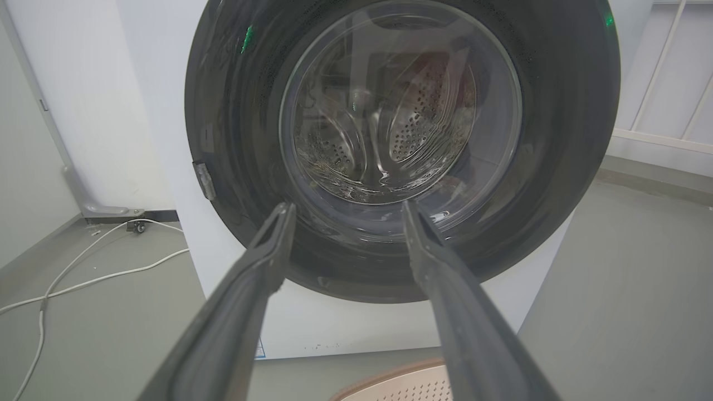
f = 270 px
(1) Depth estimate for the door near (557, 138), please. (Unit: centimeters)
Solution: roughly 32.6 centimeters
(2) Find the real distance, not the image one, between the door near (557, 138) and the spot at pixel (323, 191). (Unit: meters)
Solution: roughly 0.318 meters
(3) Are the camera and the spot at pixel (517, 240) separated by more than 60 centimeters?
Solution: no
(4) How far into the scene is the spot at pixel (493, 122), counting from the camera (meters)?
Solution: roughly 0.372 meters
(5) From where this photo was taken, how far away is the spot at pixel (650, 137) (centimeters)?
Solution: roughly 128.1 centimeters
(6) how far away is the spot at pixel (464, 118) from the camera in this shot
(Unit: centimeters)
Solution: roughly 39.0 centimeters
